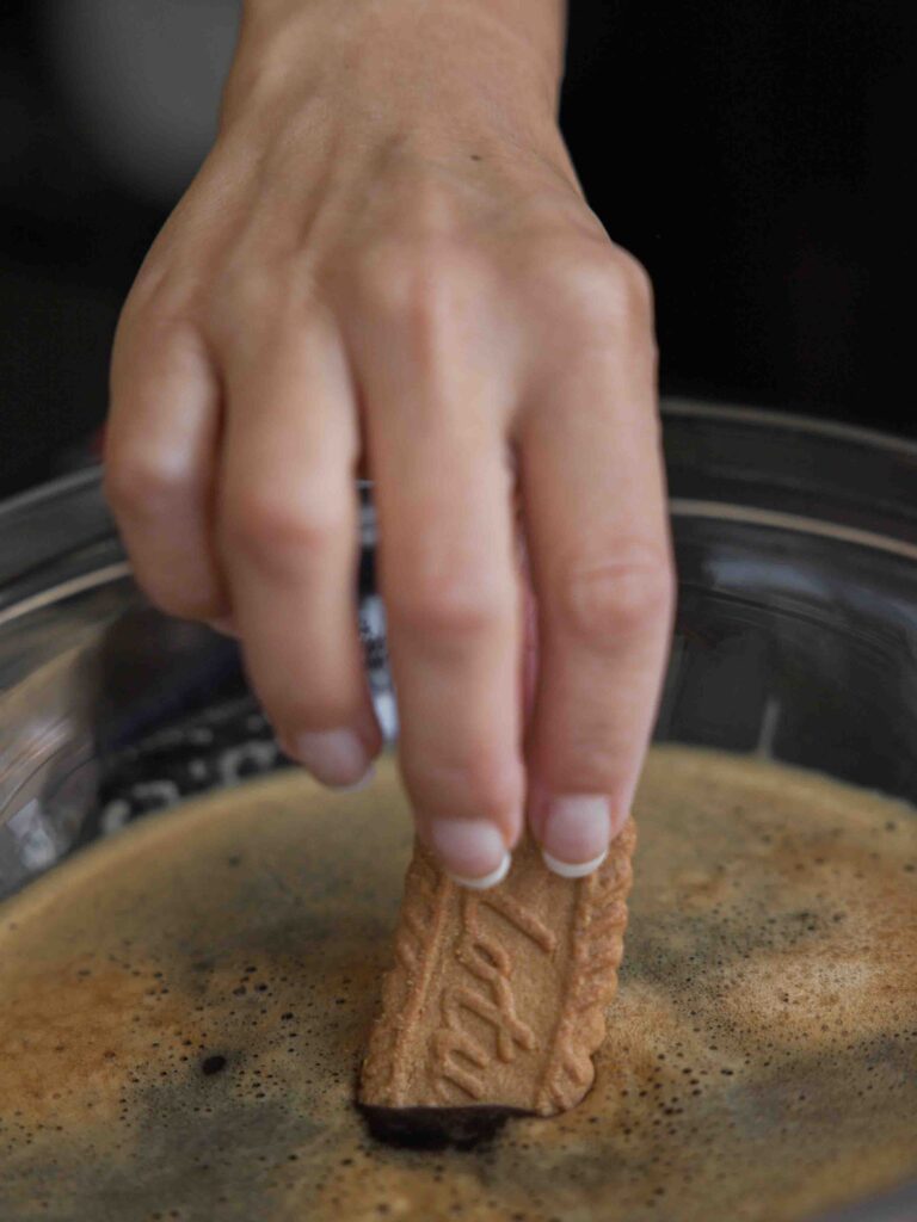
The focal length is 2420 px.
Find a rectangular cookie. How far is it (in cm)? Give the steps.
Position in the image: (499, 986)
Edge pixels: (392, 1106), (633, 827)
Size in pixels = √((633 − 392)² + (1106 − 827)²) = 369 px
True size ≈ 5.0 cm
Distance = focal length × true size / size in pixels = 2420 × 5.0 / 369 = 32.8 cm
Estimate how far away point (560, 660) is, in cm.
27.2
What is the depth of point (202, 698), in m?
0.43
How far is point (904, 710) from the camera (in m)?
0.41
